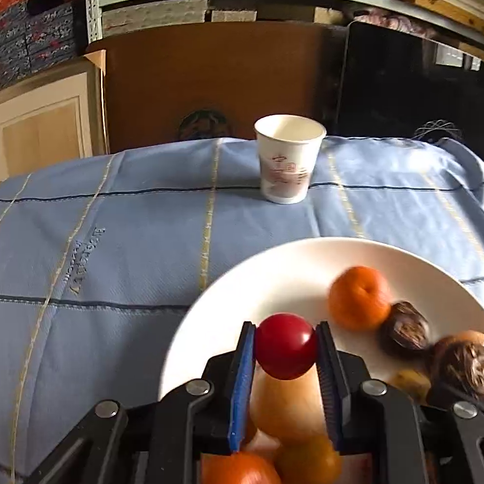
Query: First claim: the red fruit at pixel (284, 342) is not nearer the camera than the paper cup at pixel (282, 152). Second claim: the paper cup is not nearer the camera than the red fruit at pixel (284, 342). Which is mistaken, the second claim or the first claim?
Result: the first claim
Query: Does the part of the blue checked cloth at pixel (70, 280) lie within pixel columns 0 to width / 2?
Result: yes
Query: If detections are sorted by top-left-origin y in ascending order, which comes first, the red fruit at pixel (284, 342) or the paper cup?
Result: the paper cup
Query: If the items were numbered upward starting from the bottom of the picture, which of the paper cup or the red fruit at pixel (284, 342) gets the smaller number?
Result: the red fruit
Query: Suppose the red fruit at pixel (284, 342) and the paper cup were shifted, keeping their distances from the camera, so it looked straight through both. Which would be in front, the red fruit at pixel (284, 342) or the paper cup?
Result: the red fruit
